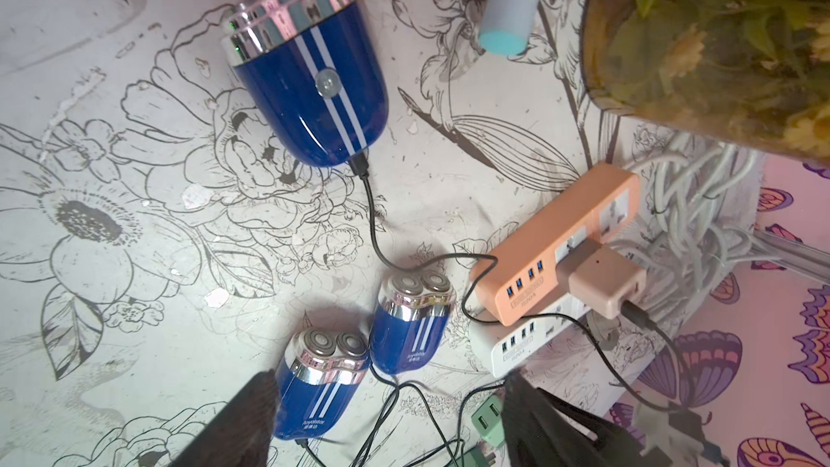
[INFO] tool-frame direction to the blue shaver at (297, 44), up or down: Up.
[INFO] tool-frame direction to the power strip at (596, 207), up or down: Down.
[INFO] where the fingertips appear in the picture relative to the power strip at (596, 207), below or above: Below.
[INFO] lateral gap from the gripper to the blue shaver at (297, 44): Left 1.4 inches.
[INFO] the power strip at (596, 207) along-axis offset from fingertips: 6.6 inches.
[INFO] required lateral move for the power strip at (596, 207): Right.
